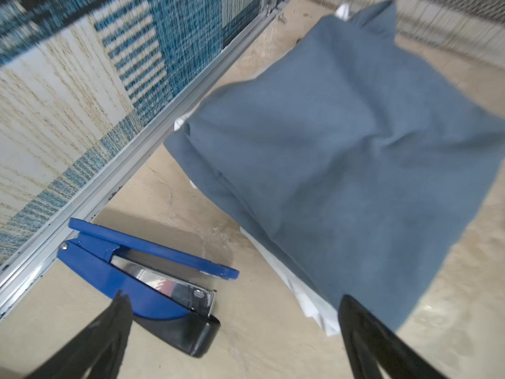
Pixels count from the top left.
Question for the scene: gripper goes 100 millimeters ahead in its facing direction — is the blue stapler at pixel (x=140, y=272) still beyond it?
no
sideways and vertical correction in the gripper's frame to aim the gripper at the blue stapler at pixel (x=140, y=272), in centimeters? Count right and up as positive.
-7.6, -5.3
